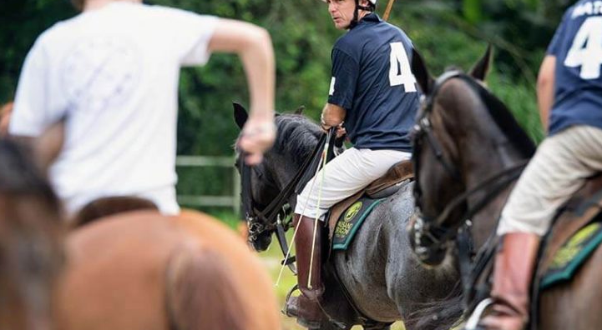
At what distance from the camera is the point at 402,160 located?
54.7ft

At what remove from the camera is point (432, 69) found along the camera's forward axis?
45087 millimetres

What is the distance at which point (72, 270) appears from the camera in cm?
736

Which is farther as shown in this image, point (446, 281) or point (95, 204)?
point (446, 281)

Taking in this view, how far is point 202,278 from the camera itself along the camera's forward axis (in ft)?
23.7

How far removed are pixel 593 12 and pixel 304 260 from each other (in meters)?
6.77

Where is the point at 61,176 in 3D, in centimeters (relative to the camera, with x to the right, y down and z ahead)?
(-75, 4, 815)

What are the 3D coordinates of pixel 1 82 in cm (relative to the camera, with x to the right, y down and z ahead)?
(-491, -136, 4284)

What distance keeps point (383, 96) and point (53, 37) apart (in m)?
8.59

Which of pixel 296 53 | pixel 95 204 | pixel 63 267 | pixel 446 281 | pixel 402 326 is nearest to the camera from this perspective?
pixel 63 267

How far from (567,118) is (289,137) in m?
7.85

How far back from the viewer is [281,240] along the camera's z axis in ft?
63.1

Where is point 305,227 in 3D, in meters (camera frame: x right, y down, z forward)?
(0.03, 0.41, 17.25)

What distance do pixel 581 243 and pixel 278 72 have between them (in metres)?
35.4

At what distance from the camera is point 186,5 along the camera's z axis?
43252 mm

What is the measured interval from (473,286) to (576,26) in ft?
4.31

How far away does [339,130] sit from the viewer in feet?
57.8

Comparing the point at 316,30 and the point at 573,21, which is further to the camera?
the point at 316,30

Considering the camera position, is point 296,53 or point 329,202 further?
point 296,53

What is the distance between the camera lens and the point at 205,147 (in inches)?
1821

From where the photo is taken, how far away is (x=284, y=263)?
59.7 ft

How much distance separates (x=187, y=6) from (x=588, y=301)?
33658 mm

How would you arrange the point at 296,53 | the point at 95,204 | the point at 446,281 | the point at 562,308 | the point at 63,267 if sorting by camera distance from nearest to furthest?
the point at 63,267 → the point at 95,204 → the point at 562,308 → the point at 446,281 → the point at 296,53
